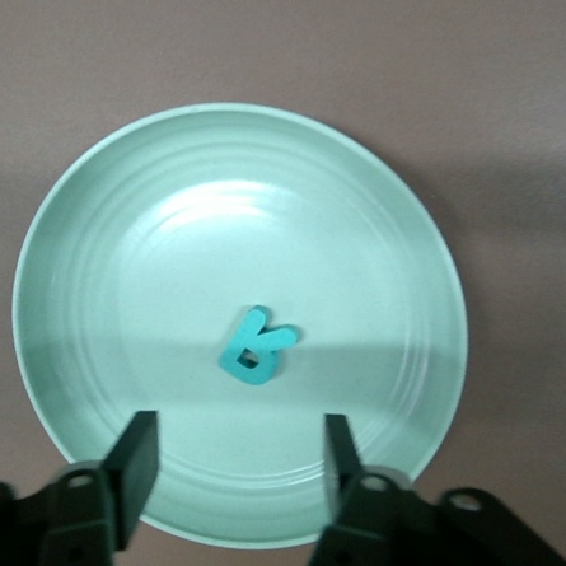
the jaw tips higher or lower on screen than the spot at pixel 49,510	Higher
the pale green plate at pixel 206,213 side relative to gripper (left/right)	Left
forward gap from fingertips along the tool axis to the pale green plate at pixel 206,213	2.7 in
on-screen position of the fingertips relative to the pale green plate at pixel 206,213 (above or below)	Below
